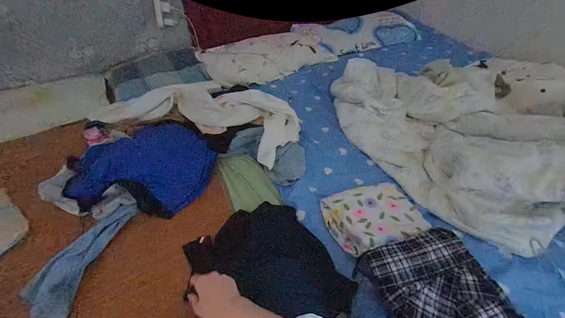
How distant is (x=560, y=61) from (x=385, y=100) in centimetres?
82.5

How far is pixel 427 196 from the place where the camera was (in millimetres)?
732

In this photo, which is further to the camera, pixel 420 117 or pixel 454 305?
pixel 420 117

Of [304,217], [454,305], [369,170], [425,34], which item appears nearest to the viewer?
[454,305]

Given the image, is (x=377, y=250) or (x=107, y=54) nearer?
(x=377, y=250)

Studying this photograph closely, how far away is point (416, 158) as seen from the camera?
803 mm

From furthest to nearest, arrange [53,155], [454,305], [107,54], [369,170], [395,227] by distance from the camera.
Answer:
[107,54], [53,155], [369,170], [395,227], [454,305]

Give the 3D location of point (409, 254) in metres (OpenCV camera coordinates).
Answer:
(0.278, 0.208, 0.524)

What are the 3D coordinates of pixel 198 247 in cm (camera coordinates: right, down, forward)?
(-23.5, 24.9, 67.3)

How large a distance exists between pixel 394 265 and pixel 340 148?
48.7cm

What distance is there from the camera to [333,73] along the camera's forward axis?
51.47 inches

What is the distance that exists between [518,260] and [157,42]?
183.0 cm

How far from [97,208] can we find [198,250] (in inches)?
15.27

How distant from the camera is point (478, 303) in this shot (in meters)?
0.448

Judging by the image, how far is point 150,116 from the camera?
1044 millimetres

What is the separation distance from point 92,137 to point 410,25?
71.33 inches

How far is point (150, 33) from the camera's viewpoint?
136.4cm

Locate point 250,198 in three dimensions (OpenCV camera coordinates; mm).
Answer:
(-104, 131, 785)

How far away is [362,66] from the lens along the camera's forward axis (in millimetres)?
1125

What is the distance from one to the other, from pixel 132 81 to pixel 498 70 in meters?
1.796

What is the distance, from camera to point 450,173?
2.188ft

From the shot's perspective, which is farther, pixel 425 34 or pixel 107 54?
pixel 425 34

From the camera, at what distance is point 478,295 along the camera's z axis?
0.456 meters
